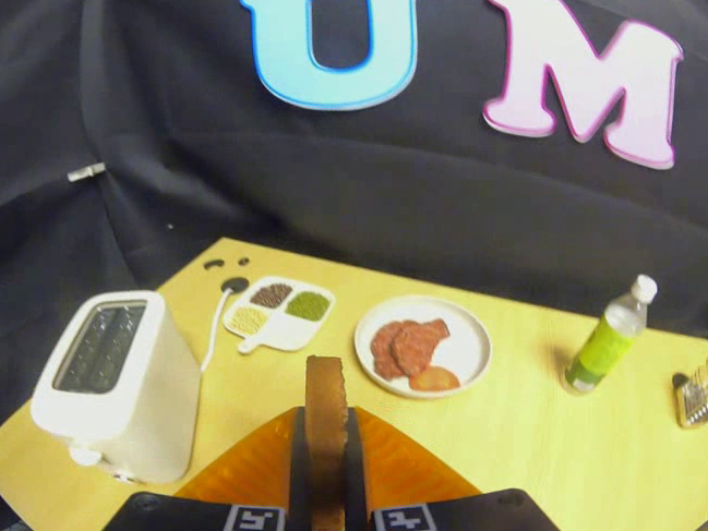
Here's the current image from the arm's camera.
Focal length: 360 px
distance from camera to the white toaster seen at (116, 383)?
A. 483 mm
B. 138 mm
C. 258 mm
C

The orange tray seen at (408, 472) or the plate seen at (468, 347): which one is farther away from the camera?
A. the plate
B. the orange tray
A

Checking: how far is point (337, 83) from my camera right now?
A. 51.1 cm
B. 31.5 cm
A

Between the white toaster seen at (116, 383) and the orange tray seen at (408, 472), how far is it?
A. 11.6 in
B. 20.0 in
A

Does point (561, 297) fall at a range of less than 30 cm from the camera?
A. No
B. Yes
A

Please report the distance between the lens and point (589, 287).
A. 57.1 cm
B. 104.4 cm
A

